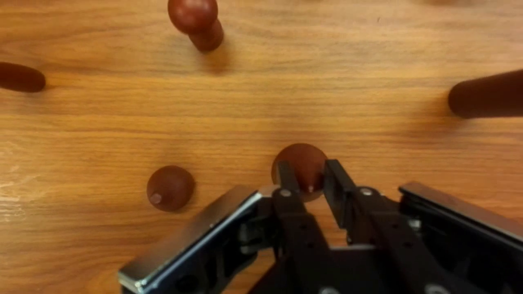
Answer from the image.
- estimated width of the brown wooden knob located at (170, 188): 1.2 inches.
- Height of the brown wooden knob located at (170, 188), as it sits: 1.6 inches.
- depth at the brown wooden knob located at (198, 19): 6.6 inches.
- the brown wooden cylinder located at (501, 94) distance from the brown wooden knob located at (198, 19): 7.0 inches.
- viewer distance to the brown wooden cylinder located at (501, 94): 6.8 inches.
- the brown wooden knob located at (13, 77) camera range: 7.9 inches.
